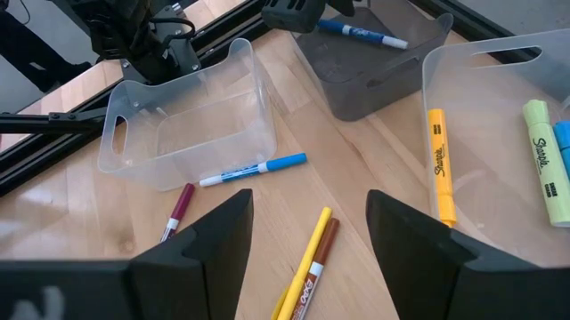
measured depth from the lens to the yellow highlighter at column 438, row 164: 27.4 cm.
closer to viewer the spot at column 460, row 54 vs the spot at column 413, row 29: The spot at column 460, row 54.
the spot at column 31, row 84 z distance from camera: 198.7 cm.
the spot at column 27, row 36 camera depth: 167.5 cm.
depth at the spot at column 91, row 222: 39.0 cm.
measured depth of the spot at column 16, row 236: 41.9 cm.
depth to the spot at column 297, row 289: 27.2 cm.
